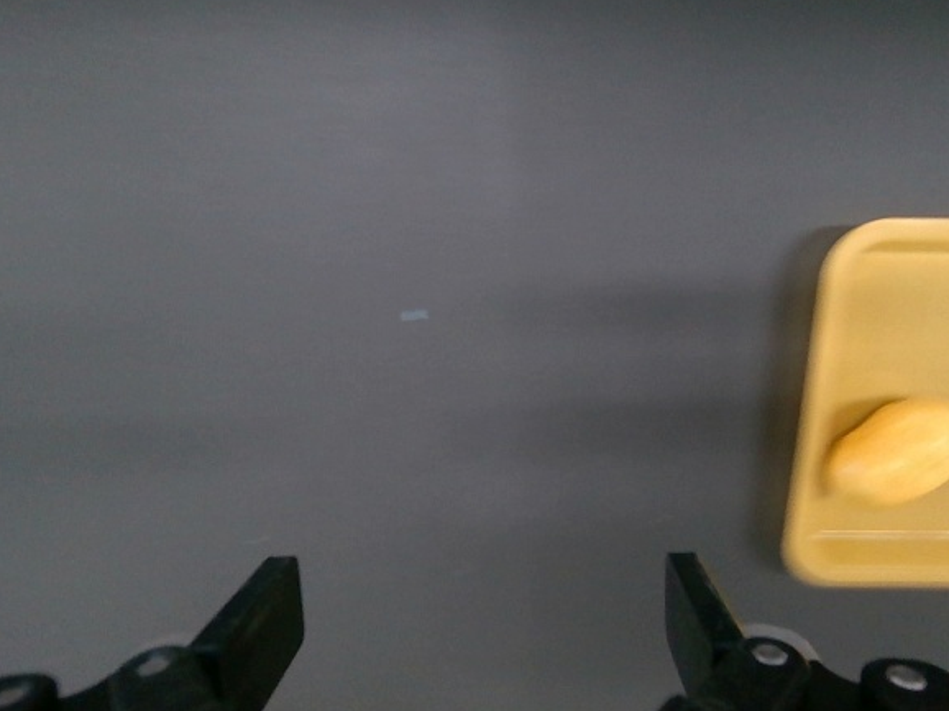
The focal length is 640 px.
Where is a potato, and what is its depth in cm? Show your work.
Position in the image: (897, 450)
Edge pixels: (874, 413), (917, 498)
Size in pixels = √((917 - 874)² + (498 - 413)²) = 95 px
True size ≈ 6.1 cm
Distance from the camera = focal length · true size / size in pixels = 640 · 6.1 / 95 = 41.1 cm
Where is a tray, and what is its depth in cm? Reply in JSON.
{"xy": [931, 301], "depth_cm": 42.7}
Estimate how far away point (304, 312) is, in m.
0.438
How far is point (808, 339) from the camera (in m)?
0.440
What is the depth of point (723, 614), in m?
0.121
